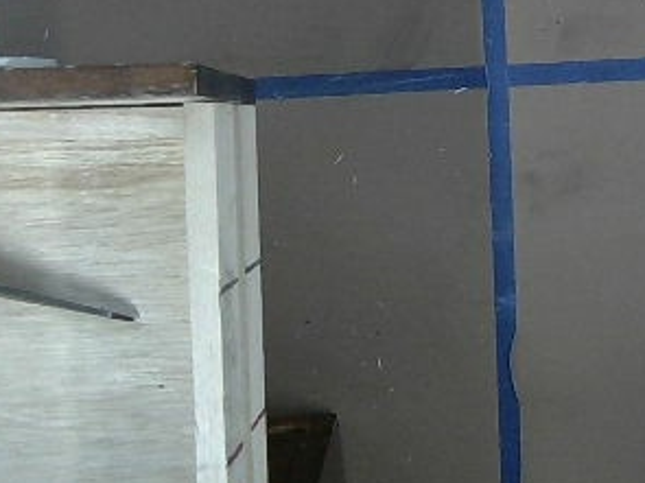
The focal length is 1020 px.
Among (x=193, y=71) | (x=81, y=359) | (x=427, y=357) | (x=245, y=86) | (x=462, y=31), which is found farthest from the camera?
(x=427, y=357)

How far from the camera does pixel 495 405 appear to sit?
0.474 metres

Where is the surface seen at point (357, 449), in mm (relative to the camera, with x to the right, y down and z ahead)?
(17, 97, 487)

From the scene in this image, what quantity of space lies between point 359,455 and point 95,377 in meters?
0.166

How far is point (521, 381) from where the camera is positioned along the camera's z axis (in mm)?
470

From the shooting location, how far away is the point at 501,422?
476 millimetres

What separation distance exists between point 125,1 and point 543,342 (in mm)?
242

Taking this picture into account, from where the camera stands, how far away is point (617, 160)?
0.443 metres

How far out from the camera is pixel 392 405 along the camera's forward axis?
18.90 inches

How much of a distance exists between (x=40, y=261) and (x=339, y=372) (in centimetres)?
16.7

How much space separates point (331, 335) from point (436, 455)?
0.076 metres

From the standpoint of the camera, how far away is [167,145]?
34.8cm

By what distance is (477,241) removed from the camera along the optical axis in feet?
1.504

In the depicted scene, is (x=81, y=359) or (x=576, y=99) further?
(x=576, y=99)

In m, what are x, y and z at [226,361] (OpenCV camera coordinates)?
(-0.028, 0.035, 0.311)

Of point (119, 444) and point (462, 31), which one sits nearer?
point (119, 444)

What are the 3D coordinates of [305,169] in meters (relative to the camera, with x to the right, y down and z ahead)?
(-0.008, -0.032, 0.461)

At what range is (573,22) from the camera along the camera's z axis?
1.417 ft

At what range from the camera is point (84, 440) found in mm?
365

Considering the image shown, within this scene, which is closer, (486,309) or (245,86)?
(245,86)

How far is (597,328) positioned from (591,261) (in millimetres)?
32

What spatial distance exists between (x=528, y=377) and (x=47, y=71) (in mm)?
273

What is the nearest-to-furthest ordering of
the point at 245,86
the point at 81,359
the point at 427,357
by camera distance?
the point at 245,86 < the point at 81,359 < the point at 427,357
